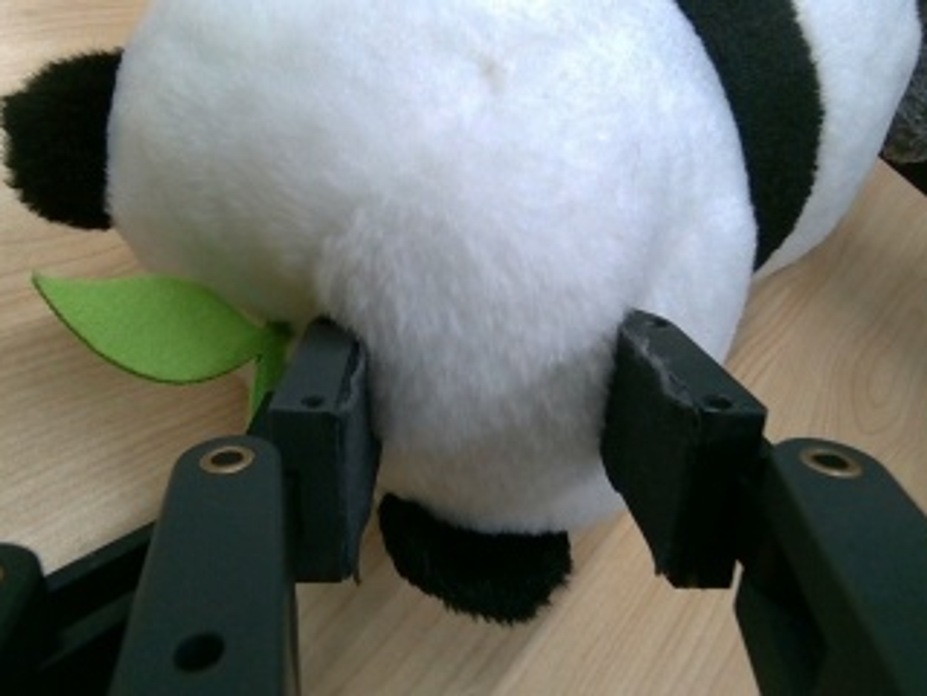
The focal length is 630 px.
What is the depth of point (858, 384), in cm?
27.2
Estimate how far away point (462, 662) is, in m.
0.145
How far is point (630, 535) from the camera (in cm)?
18.3
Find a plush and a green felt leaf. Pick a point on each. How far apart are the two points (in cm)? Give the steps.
Plush: at (467, 175), depth ~ 7.9 cm
Green felt leaf: at (160, 326), depth ~ 9.7 cm
Offset across the image ~ 4.9 cm
Depth offset = 9.7 - 7.9 = 1.8 cm
Distance = sqrt(offset across the image**2 + depth offset**2) = sqrt(4.9**2 + 1.8**2) = 5.2 cm
